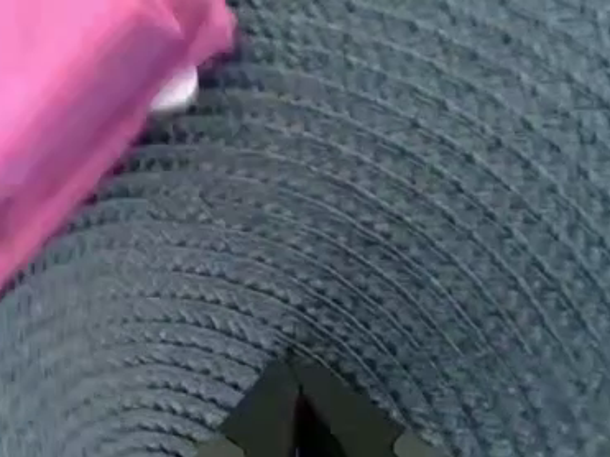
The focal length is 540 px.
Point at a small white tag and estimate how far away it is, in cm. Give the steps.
Position in the image: (176, 96)
Edges: (158, 113), (197, 74)
Apparent span = √((197 - 158)² + (113 - 74)²) = 55 px
True span ≈ 1.1 cm
Distance = focal length × true span / apparent span = 540 × 1.1 / 55 = 10.8 cm
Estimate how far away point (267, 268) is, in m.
0.109
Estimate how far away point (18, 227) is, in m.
0.125
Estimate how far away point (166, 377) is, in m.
0.117
